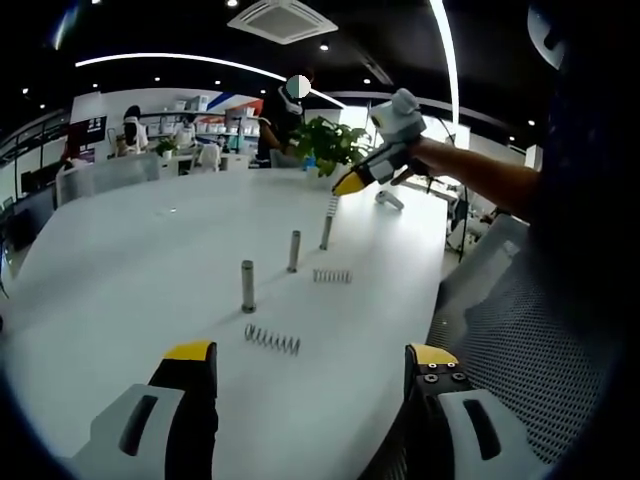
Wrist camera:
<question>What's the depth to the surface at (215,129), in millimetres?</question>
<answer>3600 mm</answer>
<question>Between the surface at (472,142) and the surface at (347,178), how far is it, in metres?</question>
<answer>5.165 m</answer>
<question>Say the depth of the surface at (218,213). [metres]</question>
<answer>0.473 m</answer>
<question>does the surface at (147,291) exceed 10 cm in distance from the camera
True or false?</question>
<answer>true</answer>
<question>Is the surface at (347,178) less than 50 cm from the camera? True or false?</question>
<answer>true</answer>
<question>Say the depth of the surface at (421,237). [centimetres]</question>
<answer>53.8 cm</answer>
